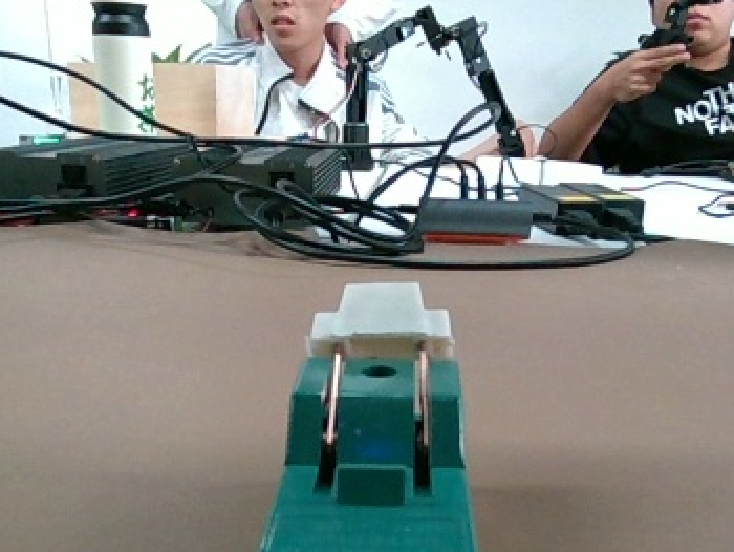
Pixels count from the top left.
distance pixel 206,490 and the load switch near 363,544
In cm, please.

Around 9.7 centimeters.

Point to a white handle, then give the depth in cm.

378,324, 21.8 centimeters

